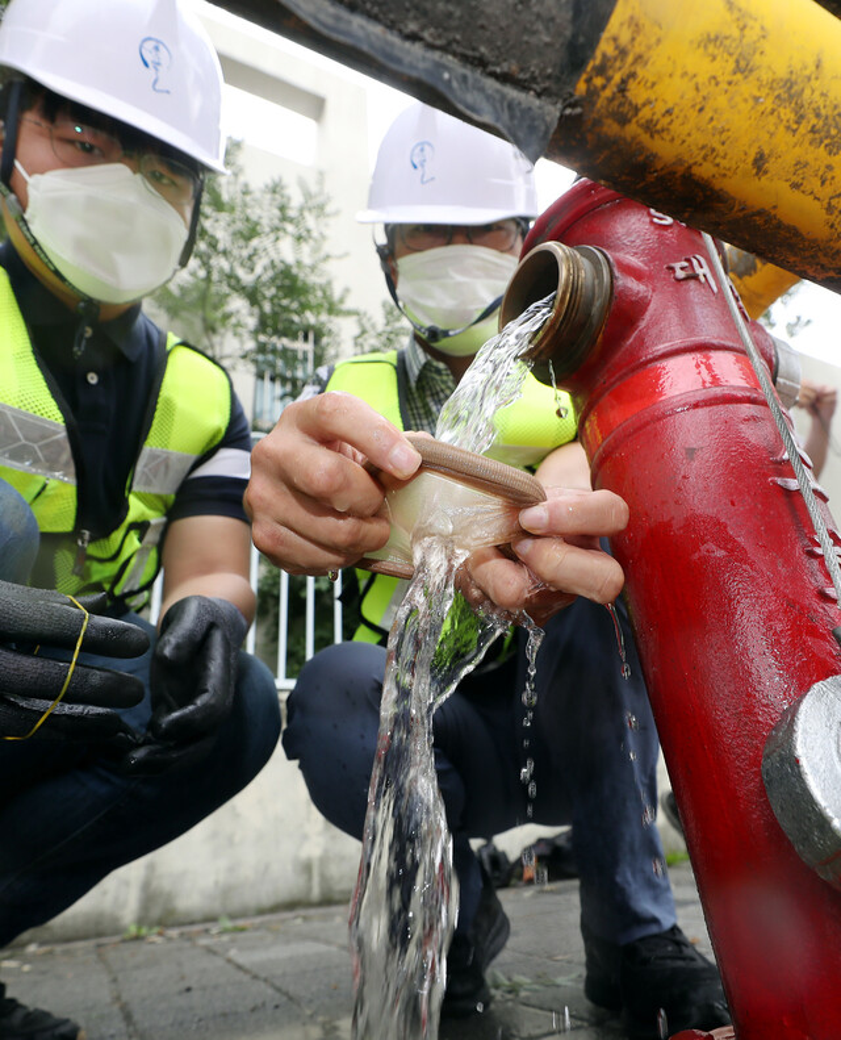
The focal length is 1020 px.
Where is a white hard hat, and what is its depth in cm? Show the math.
Location: (447, 174)
Endpoints: (375, 167), (534, 182)
Apparent span = √((534 - 375)² + (182 - 167)²) = 160 px
Real span ≈ 18.0 cm
Depth = focal length × real span / apparent span = 1020 × 18.0 / 160 = 114.8 cm
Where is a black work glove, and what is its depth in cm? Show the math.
Location: (191, 683)
Endpoints: (162, 772), (216, 598)
Apparent span = √((216 - 162)² + (772 - 598)²) = 182 px
Real span ≈ 14.9 cm
Depth = focal length × real span / apparent span = 1020 × 14.9 / 182 = 83.5 cm
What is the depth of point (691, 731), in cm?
57.6
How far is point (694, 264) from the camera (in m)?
0.636
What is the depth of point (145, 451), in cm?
99.0
